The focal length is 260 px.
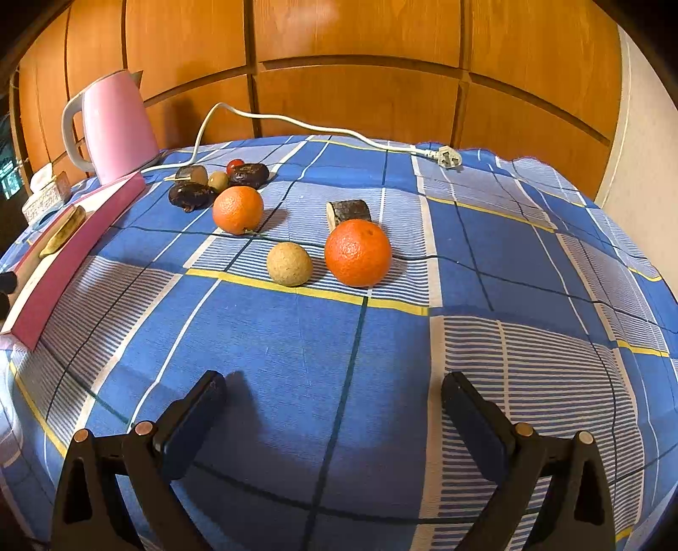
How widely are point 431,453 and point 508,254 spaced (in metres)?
0.18

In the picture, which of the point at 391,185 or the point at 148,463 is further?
the point at 391,185

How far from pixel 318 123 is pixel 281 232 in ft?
1.14

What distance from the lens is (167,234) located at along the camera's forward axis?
0.20 metres

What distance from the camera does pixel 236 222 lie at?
17.7cm

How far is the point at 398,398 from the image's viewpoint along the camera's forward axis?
106 millimetres

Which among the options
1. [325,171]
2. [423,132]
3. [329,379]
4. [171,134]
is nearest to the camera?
[329,379]

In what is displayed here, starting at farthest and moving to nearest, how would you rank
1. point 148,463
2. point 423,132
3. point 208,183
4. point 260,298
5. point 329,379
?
point 423,132 > point 208,183 > point 260,298 > point 329,379 > point 148,463

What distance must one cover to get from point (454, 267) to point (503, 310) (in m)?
0.05

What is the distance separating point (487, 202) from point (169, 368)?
325 mm

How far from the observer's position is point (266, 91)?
1.233 ft

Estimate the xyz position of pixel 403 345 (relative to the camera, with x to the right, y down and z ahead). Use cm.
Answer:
(3.5, 2.4, 12.6)

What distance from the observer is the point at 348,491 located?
0.08 meters

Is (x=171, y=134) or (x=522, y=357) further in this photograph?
(x=171, y=134)

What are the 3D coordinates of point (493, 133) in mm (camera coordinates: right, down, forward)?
(293, -299, 343)

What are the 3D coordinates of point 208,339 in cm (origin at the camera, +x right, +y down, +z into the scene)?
(-6.7, 2.3, 12.6)

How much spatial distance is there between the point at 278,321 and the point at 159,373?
0.234 feet

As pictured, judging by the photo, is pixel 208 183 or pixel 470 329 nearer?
pixel 470 329

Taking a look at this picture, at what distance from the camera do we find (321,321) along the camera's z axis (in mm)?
137

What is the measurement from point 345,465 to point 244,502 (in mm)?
43

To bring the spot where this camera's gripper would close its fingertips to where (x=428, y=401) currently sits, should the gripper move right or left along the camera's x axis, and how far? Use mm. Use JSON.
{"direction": "right", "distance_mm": 41}

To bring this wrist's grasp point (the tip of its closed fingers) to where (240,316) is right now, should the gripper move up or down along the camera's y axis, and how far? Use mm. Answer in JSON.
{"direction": "up", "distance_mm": 25}

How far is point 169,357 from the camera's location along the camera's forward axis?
11.6 cm

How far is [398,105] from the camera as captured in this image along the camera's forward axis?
1.173 ft

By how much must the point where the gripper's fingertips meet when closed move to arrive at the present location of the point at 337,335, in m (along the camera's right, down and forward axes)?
(0.001, -0.017, 0.001)

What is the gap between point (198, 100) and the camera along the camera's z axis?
386 millimetres

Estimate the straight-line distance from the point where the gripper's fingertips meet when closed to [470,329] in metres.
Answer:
0.08
